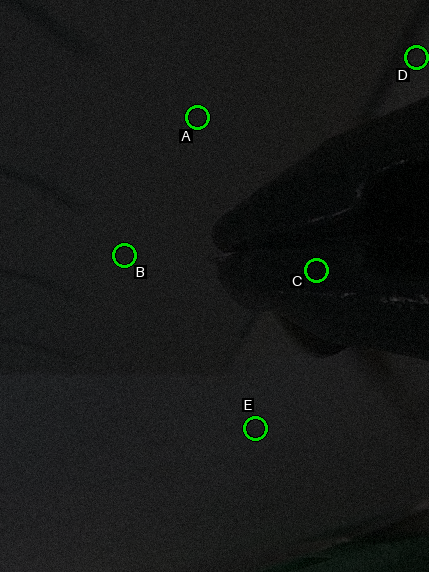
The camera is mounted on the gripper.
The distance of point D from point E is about 35.8 cm.
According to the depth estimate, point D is 15.4 cm from the camera.
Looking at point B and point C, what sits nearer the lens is point C.
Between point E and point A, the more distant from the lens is point E.
